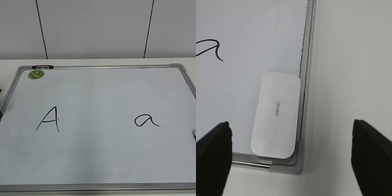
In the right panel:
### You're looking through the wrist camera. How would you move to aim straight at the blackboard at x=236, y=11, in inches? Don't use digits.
left four inches; up one inch

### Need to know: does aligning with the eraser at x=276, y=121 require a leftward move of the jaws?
yes

